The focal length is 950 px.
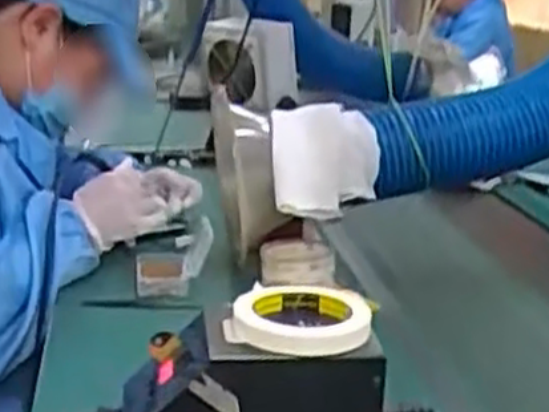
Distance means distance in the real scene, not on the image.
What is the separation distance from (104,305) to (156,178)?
326 mm

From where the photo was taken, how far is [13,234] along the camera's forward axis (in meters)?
1.154

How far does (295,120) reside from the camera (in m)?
1.151

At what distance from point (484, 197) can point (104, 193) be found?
0.823 m

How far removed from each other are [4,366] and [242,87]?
832 millimetres

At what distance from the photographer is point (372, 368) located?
67.7 centimetres

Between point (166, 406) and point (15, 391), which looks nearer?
point (166, 406)

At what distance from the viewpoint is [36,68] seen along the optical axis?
1.333m

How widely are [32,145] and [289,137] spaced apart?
0.357m

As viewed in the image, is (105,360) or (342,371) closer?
(342,371)

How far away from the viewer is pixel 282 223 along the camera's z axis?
1136mm

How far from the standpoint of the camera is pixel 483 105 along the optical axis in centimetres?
116.6

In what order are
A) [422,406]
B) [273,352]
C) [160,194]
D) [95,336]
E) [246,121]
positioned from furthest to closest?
[160,194] → [246,121] → [95,336] → [422,406] → [273,352]

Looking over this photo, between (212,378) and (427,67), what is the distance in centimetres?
143.3

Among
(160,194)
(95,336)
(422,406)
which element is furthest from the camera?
(160,194)

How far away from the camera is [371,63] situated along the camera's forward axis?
1946 mm

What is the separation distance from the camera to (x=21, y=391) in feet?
3.544

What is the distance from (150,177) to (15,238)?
9.75 inches

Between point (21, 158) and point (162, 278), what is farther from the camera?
point (21, 158)

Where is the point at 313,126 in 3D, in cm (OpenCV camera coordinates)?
(4.6, -9.4, 112.6)

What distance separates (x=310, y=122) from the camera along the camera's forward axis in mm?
1137

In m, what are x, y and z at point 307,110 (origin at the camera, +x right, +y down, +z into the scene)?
(0.041, -0.116, 1.160)

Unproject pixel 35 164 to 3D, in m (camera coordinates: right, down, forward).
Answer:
(-0.307, -0.054, 1.235)
